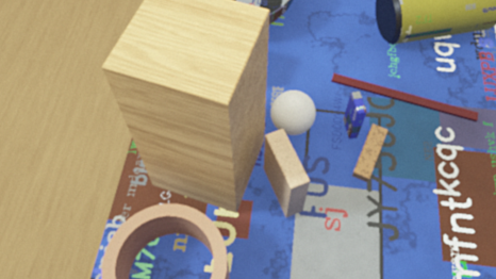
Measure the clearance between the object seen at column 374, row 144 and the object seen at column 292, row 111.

54mm

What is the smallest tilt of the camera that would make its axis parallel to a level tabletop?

62 deg

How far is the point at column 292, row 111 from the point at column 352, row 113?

58mm

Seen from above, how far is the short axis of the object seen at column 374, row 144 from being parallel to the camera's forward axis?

64 deg

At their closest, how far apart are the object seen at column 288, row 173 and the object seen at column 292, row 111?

24mm

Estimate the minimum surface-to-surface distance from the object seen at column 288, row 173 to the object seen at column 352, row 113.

75mm

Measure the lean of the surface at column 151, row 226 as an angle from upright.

0 deg

